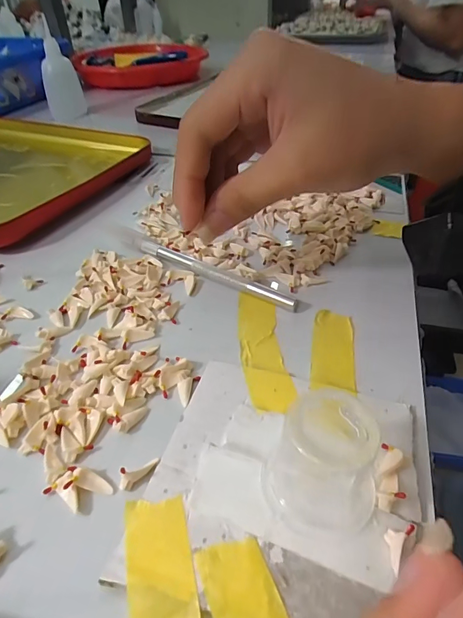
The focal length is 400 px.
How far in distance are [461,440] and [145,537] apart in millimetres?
1092

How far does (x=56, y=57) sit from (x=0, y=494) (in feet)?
1.608

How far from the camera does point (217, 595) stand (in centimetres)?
11.8

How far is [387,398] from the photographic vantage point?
0.173 m

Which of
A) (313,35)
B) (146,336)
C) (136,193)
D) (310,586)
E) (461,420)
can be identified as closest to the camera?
(310,586)

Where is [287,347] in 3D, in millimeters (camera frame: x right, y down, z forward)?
(28, 19, 198)

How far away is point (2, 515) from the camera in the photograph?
0.140m

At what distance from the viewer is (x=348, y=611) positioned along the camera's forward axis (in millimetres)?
115

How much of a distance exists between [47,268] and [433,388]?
105.3 centimetres

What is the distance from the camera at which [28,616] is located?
0.389 ft

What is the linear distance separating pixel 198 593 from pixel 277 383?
0.083 meters

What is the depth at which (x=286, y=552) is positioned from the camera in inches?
4.96

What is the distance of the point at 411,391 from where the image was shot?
17.6 centimetres

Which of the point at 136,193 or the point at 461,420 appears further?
the point at 461,420

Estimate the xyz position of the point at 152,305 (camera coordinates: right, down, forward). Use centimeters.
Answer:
(-4.3, -0.2, 22.1)

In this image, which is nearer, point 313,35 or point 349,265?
point 349,265

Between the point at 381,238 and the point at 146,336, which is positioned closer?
the point at 146,336

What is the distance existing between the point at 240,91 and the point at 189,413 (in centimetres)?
13.3

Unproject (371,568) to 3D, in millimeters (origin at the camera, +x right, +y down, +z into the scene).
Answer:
(42, 78, 121)

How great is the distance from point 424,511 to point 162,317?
14.3 cm

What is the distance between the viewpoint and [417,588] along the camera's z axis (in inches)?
2.75

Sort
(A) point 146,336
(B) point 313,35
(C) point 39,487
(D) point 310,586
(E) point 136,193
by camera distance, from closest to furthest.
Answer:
(D) point 310,586 → (C) point 39,487 → (A) point 146,336 → (E) point 136,193 → (B) point 313,35

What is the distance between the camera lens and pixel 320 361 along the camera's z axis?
189mm
